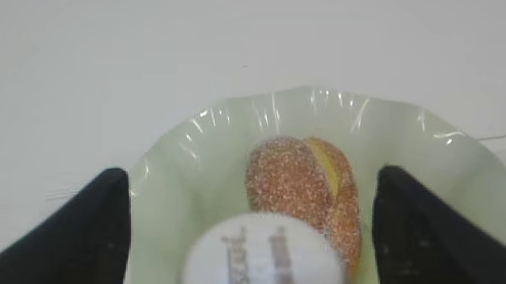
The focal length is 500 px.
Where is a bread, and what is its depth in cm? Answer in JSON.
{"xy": [300, 179], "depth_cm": 26.5}
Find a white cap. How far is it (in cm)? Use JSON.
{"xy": [261, 273], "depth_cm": 9.2}
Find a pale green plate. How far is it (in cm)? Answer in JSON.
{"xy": [188, 181], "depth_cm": 31.6}
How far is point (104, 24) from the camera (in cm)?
63.3
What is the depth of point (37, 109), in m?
0.46
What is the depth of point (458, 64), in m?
0.50
